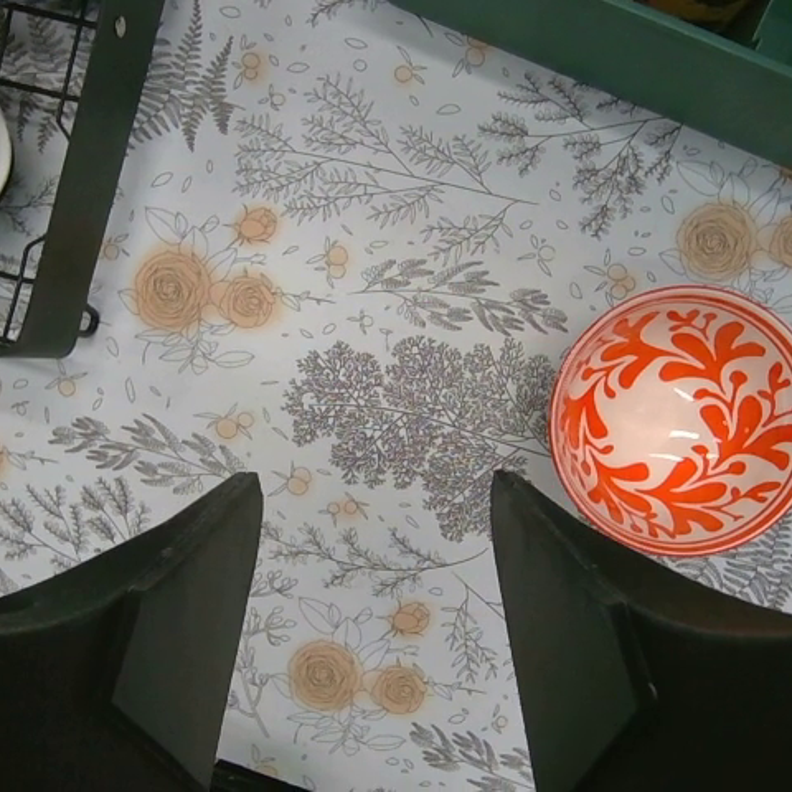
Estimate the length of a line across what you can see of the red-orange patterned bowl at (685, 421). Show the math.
Physical size ≈ 11.3 cm
Edge pixels: (685, 287), (685, 555)
Size in pixels = 555 - 287 = 268 px
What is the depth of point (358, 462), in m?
0.339
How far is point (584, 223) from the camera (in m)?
0.326
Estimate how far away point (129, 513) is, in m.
0.346
